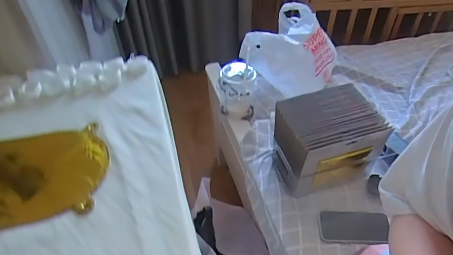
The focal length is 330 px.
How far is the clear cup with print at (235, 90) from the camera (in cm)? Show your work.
Endpoints: (240, 60), (232, 118)
Real size: about 15.8 cm
Apparent size = sqrt((240 - 232)^2 + (118 - 60)^2) = 59 px
Depth = focal length * real size / apparent size = 330 * 15.8 / 59 = 88.4 cm
